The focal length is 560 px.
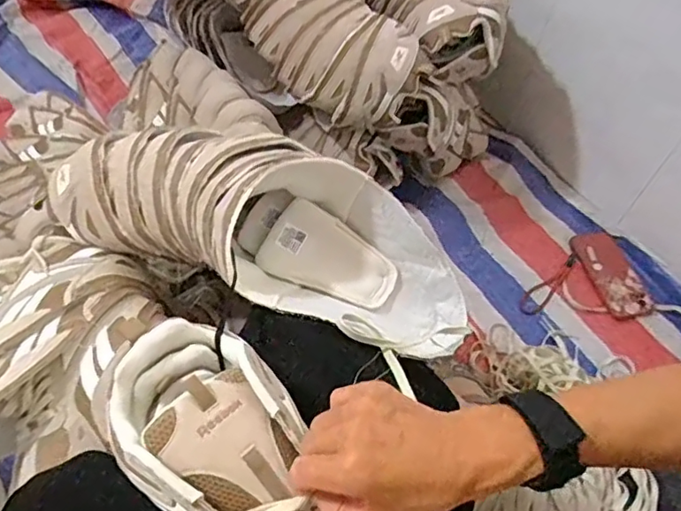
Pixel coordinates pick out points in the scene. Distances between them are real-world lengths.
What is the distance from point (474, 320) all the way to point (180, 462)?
585 mm

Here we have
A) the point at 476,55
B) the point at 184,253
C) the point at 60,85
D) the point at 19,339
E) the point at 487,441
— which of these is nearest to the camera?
the point at 487,441

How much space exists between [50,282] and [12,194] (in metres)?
0.364

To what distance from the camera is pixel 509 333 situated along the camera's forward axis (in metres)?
0.845

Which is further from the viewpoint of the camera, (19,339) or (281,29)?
(281,29)

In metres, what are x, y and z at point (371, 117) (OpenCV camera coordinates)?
(0.043, -0.191, 0.772)

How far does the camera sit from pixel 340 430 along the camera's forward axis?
0.327m

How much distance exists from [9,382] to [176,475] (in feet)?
0.715

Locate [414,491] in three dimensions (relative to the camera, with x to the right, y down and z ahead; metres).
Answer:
(0.041, 0.131, 0.311)

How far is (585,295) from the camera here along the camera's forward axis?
2.906ft

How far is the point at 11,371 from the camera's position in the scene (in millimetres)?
483

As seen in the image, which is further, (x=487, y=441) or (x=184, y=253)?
(x=184, y=253)

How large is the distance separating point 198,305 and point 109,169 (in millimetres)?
197

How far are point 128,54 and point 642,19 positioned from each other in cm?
96.3

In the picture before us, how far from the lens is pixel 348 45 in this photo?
0.745m

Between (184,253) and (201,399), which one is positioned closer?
(201,399)

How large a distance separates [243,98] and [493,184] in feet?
1.558

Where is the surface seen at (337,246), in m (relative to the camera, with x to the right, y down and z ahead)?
(-0.003, -0.009, 0.563)

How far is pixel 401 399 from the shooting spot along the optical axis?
34.2 cm

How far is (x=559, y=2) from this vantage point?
93.4 centimetres

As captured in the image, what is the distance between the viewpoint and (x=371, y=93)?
0.756 meters

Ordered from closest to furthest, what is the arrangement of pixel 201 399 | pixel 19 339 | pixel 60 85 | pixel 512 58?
1. pixel 201 399
2. pixel 19 339
3. pixel 512 58
4. pixel 60 85

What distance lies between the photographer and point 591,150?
1.020 metres
